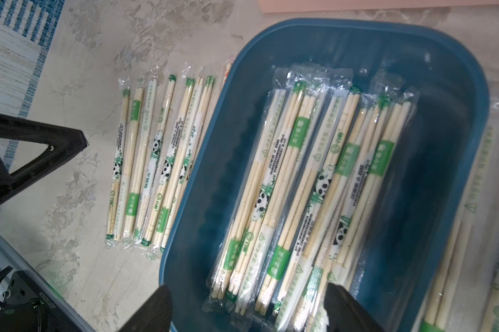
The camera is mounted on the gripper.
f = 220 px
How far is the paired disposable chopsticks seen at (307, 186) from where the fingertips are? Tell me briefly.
roughly 12.6 cm
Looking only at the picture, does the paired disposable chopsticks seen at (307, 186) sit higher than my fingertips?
yes
